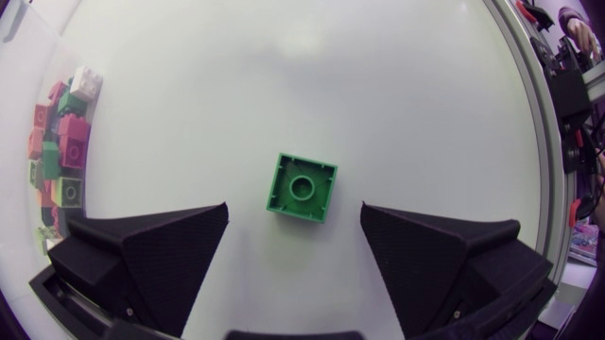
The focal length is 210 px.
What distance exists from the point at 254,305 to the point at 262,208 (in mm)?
74

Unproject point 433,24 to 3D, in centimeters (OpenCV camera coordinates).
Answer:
(13.3, -12.4, 14.4)

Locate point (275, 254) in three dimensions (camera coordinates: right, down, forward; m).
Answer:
(-0.012, 0.065, 0.127)

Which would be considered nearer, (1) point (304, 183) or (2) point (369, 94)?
(1) point (304, 183)

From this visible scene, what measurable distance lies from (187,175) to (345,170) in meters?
0.11

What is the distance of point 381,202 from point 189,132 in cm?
14.1

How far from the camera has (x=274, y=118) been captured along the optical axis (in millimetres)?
140

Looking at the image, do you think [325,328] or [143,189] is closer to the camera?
[325,328]

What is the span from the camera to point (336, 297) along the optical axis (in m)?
0.12

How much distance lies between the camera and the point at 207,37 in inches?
6.11

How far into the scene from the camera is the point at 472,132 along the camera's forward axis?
128 mm

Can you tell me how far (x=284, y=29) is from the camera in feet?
0.49

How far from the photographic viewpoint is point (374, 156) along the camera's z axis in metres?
0.13

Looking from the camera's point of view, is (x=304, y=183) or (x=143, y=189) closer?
(x=304, y=183)

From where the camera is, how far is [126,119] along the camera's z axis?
0.15 m

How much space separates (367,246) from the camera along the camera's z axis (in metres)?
0.12

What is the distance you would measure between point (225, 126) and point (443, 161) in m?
0.16

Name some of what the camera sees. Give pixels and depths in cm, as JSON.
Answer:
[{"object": "brick", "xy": [302, 187], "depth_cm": 11.7}]
